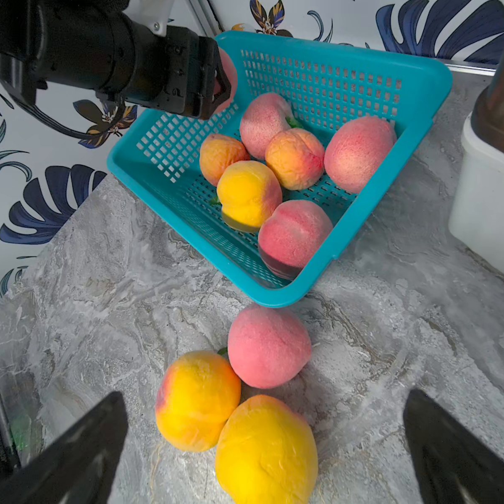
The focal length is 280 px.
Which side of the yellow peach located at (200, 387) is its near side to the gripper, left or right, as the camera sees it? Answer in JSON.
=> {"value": "right"}
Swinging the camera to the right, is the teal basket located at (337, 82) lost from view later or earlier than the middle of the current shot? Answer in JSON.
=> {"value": "later"}
